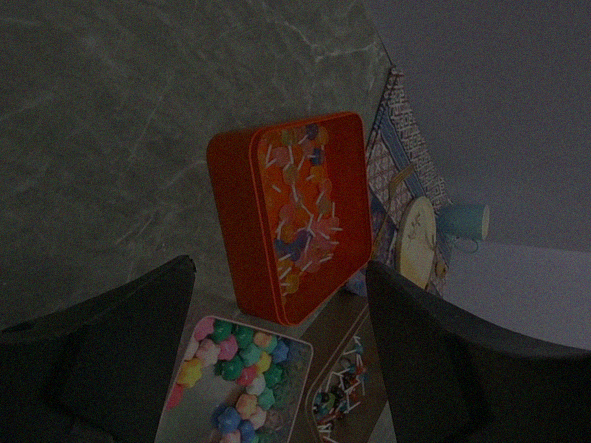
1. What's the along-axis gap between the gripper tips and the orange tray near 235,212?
About 125 mm.
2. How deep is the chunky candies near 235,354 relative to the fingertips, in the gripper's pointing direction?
About 40 mm.
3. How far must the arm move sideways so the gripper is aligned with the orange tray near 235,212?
Estimate: 46 mm left.
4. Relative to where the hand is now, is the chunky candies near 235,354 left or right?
Easy: left.
